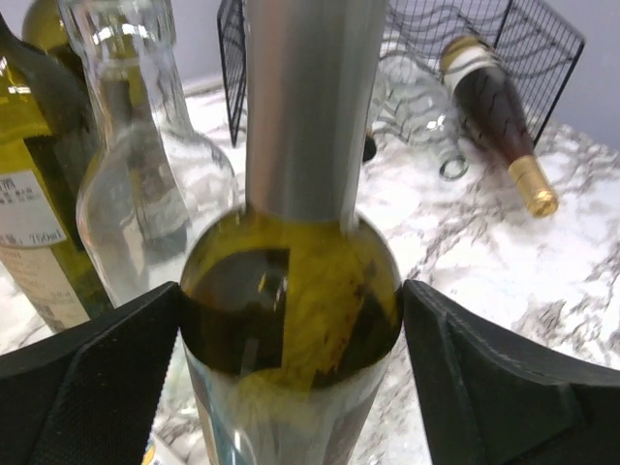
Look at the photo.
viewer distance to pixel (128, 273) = 166 millimetres.
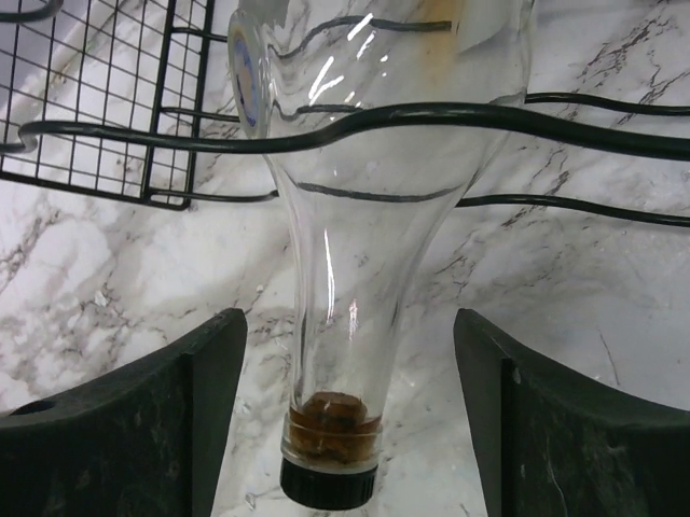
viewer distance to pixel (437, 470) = 187 millimetres.
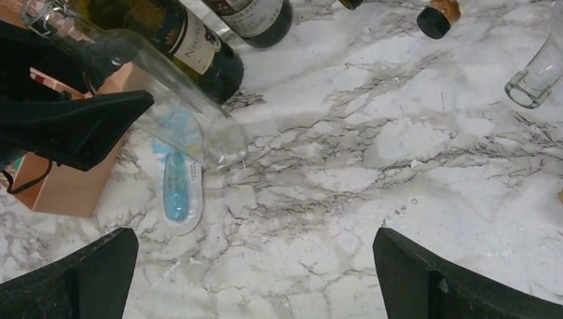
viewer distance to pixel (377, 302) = 380 millimetres.
